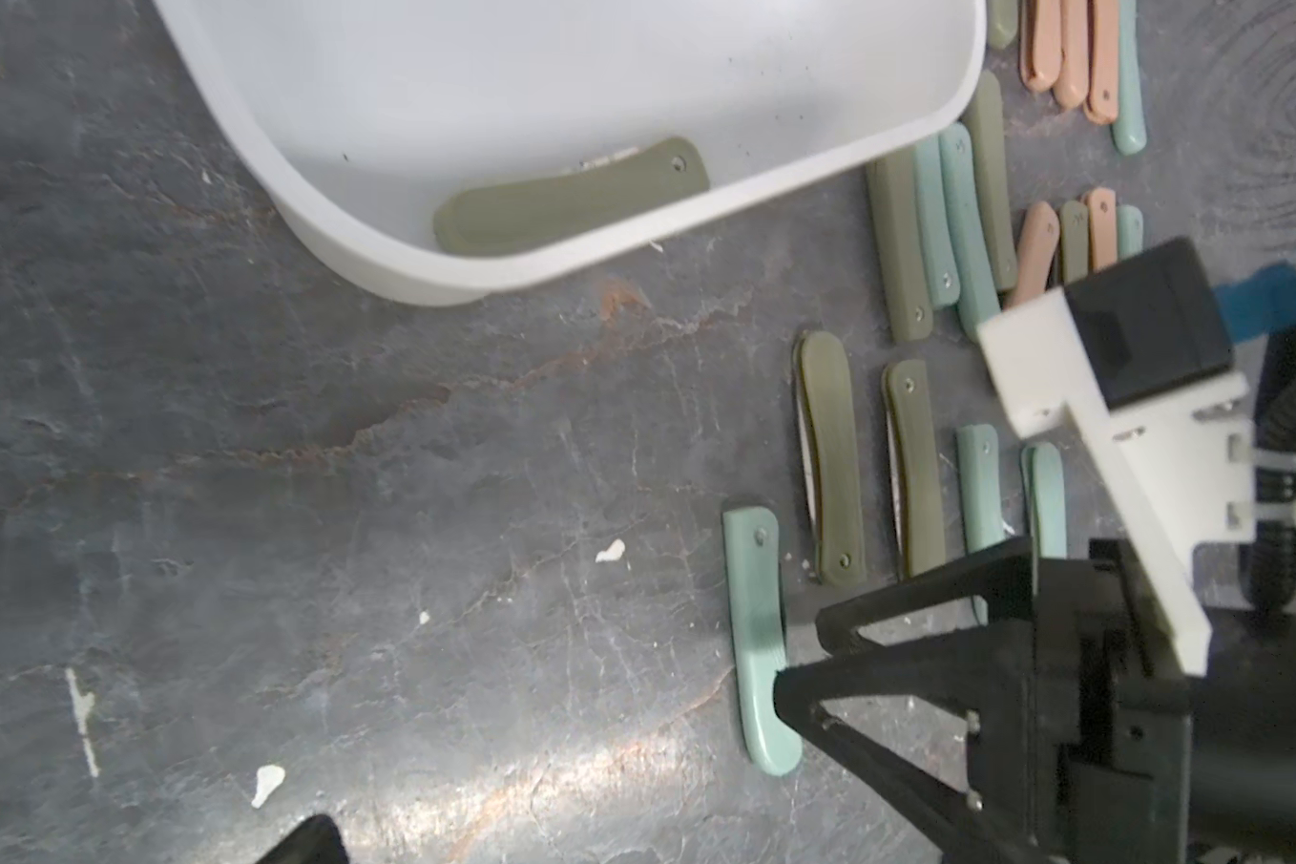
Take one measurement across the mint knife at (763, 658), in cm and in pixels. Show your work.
True size: about 9.8 cm
Edge pixels: (747, 506), (776, 776)
Size in pixels = sqrt((776 - 747)^2 + (776 - 506)^2) = 272 px
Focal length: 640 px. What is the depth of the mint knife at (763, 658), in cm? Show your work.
Depth = focal length * true size / size in pixels = 640 * 9.8 / 272 = 23.1 cm
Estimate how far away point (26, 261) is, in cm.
15.2
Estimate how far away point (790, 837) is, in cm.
25.7
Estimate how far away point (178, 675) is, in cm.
16.4
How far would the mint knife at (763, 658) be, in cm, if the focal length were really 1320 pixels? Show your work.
Depth = focal length * true size / size in pixels = 1320 * 9.8 / 272 = 47.6 cm
